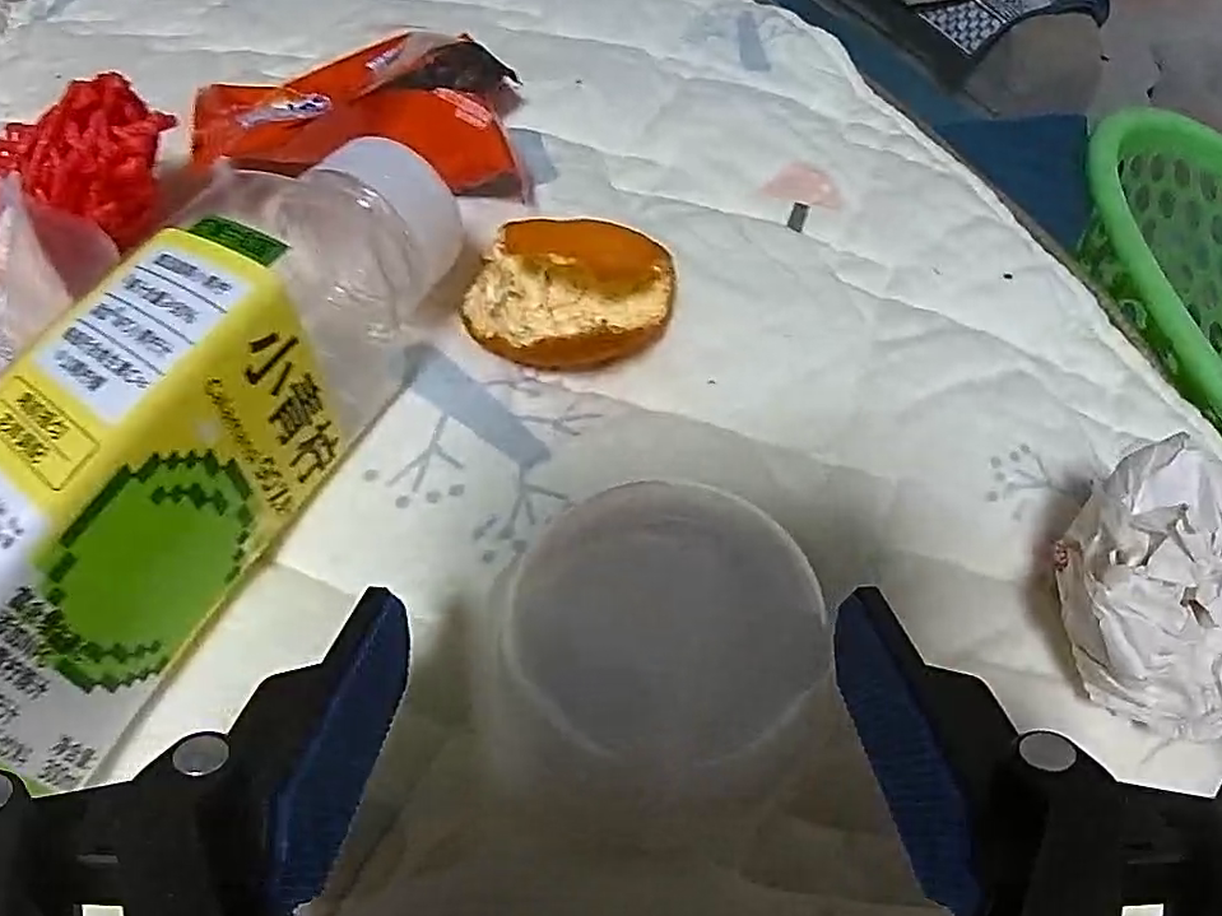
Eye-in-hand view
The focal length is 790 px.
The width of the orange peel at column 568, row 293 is 2 inches.
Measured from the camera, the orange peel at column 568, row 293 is 7 inches away.
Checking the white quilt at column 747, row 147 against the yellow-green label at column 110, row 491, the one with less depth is the yellow-green label.
